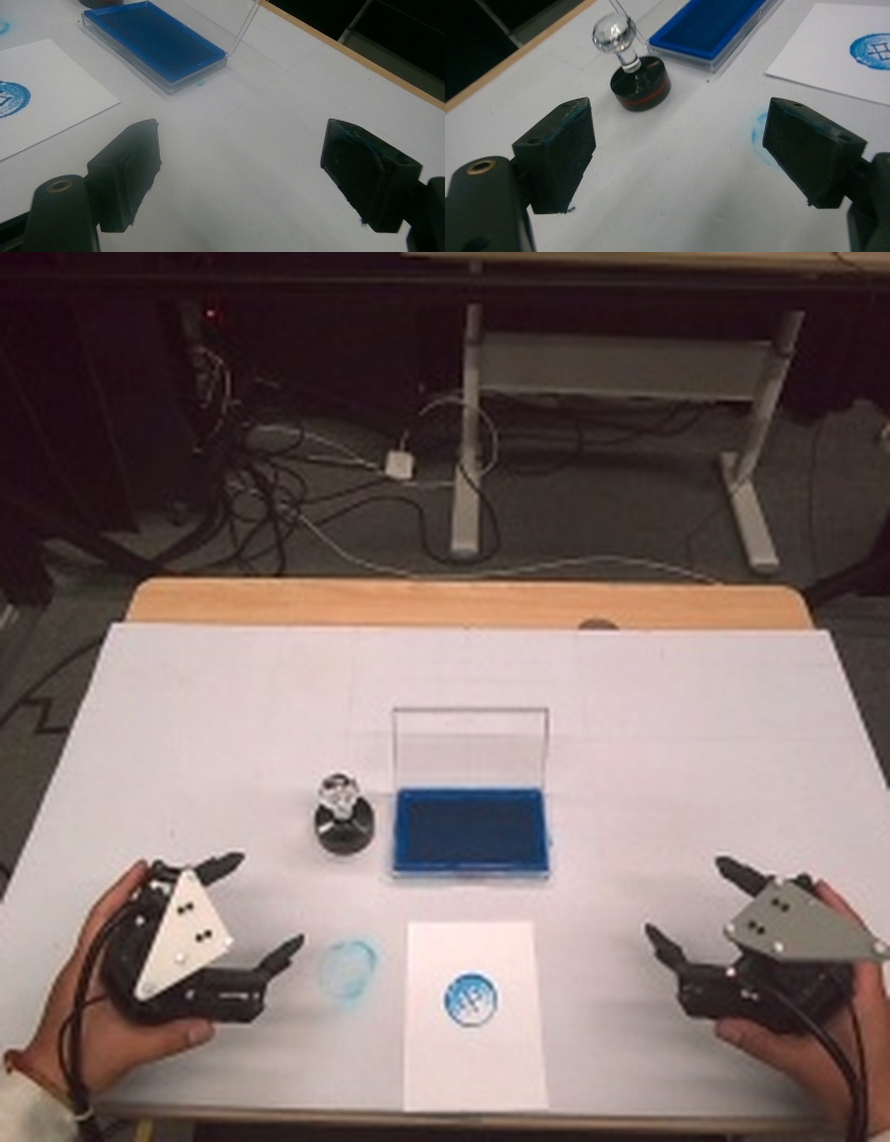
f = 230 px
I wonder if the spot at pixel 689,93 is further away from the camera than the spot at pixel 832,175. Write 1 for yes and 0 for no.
1

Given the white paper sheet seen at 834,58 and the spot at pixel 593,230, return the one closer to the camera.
The spot at pixel 593,230.

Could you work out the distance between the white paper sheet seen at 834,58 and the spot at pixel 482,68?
1797 mm.

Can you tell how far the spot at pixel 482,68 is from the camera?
1401 mm.

